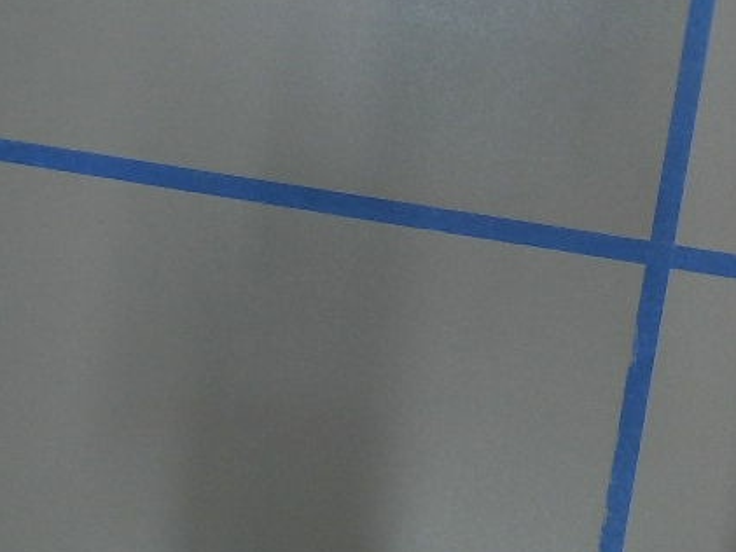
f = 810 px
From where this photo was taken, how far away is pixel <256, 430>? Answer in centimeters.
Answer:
approximately 34.8 cm
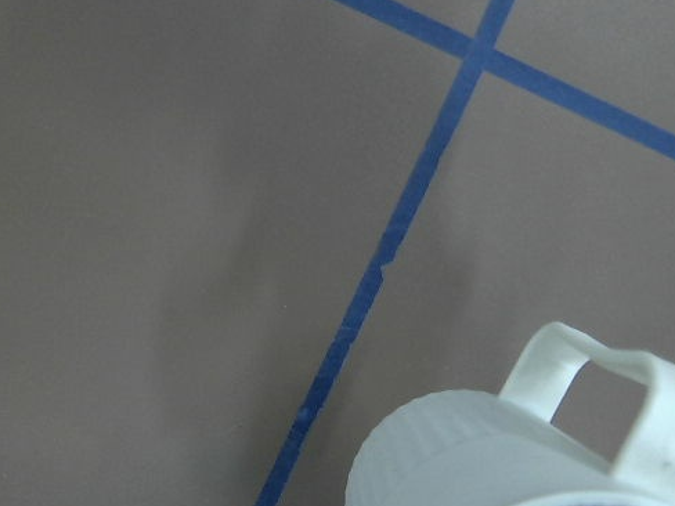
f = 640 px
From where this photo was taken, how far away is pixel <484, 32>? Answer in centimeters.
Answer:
approximately 28.3 cm
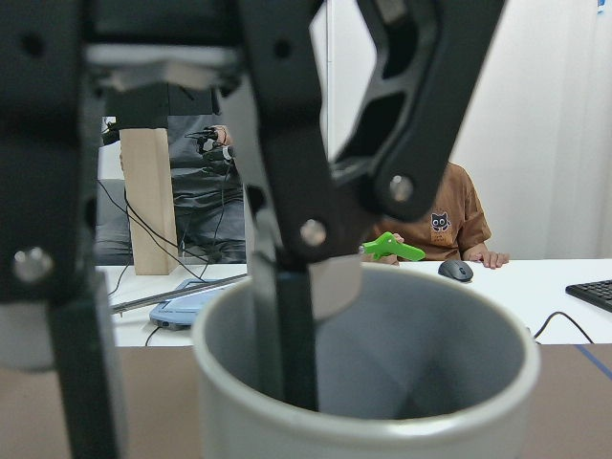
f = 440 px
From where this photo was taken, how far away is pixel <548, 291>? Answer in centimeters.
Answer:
approximately 105.0 cm
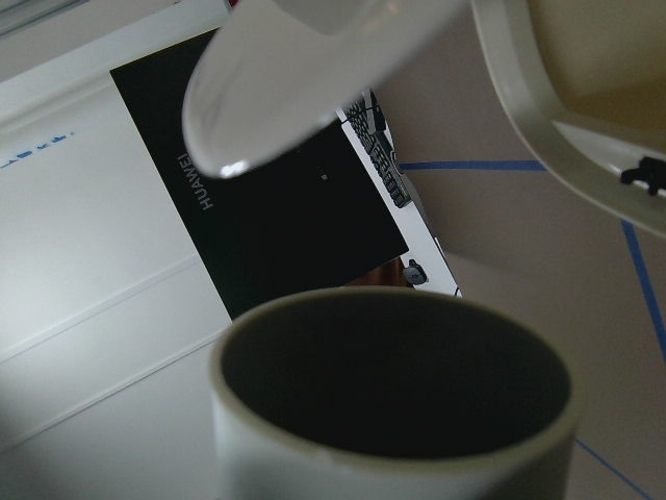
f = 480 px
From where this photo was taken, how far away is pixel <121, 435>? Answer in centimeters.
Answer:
approximately 259.4 cm
